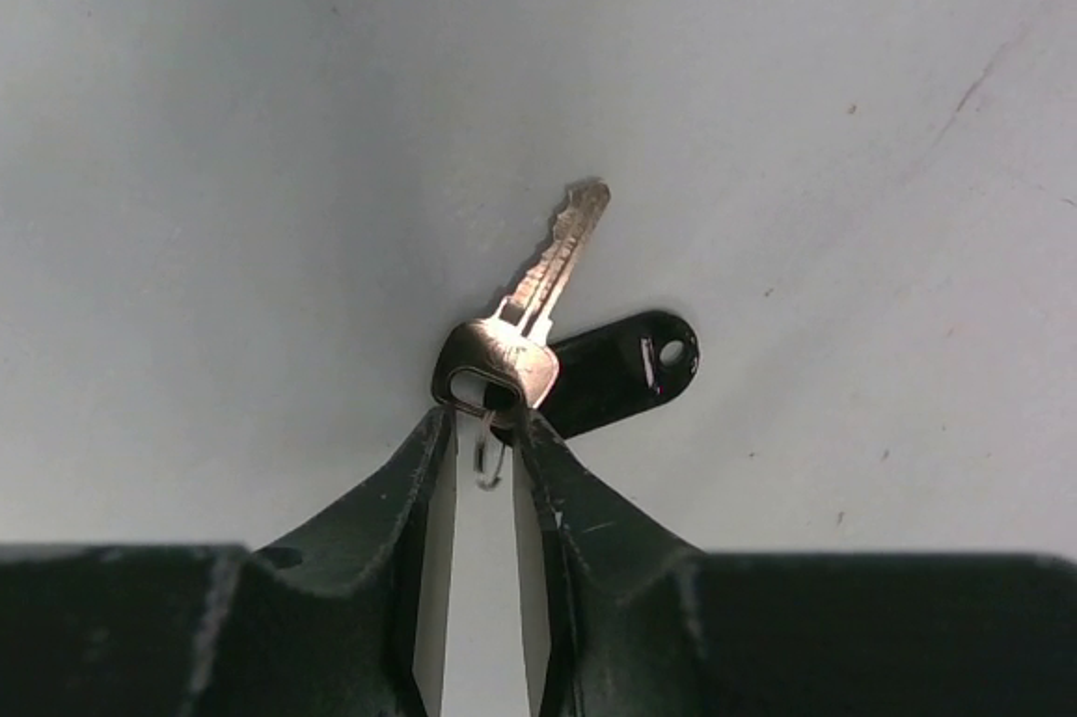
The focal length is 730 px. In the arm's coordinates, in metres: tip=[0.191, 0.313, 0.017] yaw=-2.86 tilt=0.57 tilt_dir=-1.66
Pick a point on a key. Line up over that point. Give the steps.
Key: at (504, 351)
Going straight down, the gripper lands at: (478, 414)
Offset right in the picture ≈ 0.005 m
Offset up in the picture ≈ 0.015 m
Picture right, in the arm's axes = (cos(yaw), sin(yaw)) = (cos(-2.86), sin(-2.86)) = (-0.961, -0.278)
Picture up, in the arm's axes = (-sin(yaw), cos(yaw)) = (0.278, -0.961)
Move = offset right × picture right + offset up × picture up = 0.005 × (-0.961, -0.278) + 0.015 × (0.278, -0.961) = (-0.001, -0.016) m
Target = tip + move = (0.191, 0.313) + (-0.001, -0.016) = (0.190, 0.297) m
Distance to move = √((-0.001)² + (-0.016)²) = 0.016 m
Lined up to begin with (within 0.02 m)? 0.016 < 0.02, so yes
